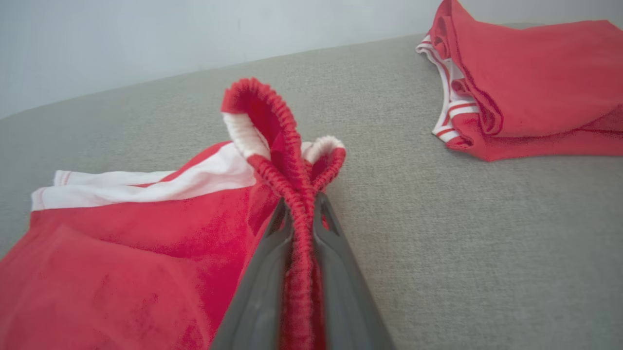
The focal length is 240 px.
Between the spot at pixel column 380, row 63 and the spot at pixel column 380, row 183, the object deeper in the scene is the spot at pixel column 380, row 63.
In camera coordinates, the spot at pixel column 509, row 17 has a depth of 39.5 cm.
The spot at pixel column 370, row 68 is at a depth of 26.7 cm.
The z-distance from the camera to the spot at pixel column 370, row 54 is 28.8 cm.
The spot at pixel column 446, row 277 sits 14.0 cm from the camera.
